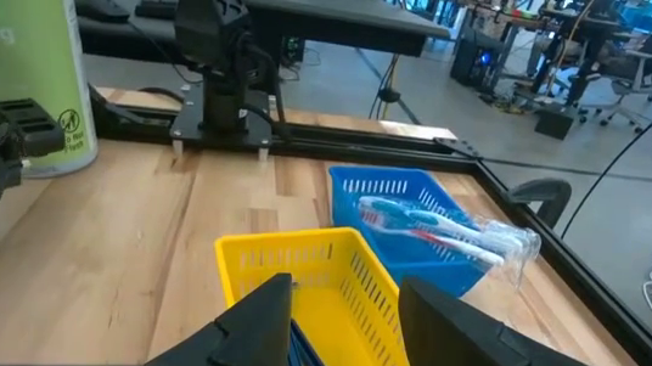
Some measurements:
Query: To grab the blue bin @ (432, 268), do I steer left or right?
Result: Right.
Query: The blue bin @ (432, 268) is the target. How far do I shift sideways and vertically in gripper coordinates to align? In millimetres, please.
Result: 78 millimetres right / 84 millimetres down.
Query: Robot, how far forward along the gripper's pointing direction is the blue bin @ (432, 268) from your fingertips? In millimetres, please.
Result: 174 millimetres.
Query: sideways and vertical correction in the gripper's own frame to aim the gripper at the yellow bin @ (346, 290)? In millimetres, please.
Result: 13 millimetres right / 109 millimetres down.
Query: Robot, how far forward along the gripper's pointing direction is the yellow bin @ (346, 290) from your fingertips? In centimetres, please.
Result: 18.3 centimetres.
